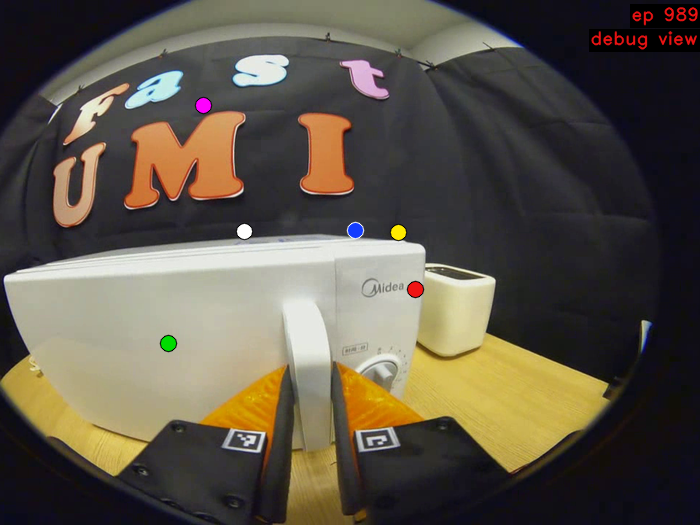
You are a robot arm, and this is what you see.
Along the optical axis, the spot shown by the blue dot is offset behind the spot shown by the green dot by 58 cm.
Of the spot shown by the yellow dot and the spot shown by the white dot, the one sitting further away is the spot shown by the yellow dot.
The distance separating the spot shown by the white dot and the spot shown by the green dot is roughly 52 cm.
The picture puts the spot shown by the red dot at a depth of 16 cm.
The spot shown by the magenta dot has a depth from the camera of 45 cm.
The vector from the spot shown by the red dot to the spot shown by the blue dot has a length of 54 cm.
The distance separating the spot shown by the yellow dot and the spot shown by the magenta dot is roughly 79 cm.
